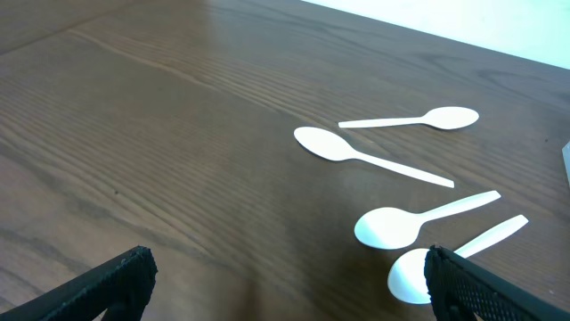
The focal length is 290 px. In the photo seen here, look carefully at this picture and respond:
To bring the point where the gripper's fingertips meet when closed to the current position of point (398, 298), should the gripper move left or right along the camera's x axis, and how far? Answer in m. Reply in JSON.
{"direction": "right", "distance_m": 0.080}

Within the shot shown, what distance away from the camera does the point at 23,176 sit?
0.26 meters

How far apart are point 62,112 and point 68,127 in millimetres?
30

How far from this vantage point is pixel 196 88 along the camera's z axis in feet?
1.21

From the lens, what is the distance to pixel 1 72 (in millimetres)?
366

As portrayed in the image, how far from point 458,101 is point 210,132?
1.075 ft

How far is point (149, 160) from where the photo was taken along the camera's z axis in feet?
0.94

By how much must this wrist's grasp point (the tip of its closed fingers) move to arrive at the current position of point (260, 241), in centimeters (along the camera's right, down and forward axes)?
(-2.1, 3.2, 14.2)

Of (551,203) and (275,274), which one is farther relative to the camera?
(551,203)

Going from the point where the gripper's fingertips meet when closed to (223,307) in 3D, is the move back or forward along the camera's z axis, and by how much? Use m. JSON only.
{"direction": "forward", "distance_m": 0.107}

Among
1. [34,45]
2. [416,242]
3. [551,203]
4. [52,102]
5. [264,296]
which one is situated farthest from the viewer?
[34,45]

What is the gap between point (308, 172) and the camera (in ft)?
0.95

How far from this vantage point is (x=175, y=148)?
299 mm

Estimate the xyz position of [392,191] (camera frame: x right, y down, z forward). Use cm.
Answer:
(10.2, 2.9, 28.0)

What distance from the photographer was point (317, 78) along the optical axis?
402mm

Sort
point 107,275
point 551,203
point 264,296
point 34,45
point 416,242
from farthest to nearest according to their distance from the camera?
point 34,45 > point 551,203 > point 416,242 > point 264,296 > point 107,275

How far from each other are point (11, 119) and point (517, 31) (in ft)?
2.35

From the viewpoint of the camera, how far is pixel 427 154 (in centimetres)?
31.7

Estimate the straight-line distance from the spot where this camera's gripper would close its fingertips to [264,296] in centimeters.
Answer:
13.1

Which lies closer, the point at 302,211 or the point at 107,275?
the point at 107,275

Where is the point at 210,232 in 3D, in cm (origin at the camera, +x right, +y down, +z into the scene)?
(-6.3, 5.9, 23.9)

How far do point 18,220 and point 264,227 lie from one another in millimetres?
202

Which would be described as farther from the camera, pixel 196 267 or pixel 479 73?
pixel 479 73

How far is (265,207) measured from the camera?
0.849 ft

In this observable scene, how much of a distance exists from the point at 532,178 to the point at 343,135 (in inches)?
7.99

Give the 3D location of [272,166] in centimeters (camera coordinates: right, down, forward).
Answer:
(-1.4, 0.5, 29.1)

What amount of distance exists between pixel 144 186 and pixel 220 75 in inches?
7.60
